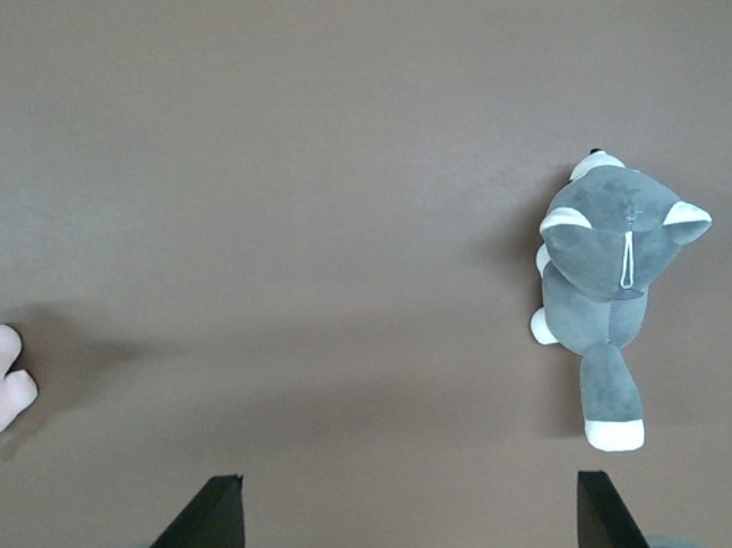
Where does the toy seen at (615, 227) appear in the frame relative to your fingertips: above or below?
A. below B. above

B

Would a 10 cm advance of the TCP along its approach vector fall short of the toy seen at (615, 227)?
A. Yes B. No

A

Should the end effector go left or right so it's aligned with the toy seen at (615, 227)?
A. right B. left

A

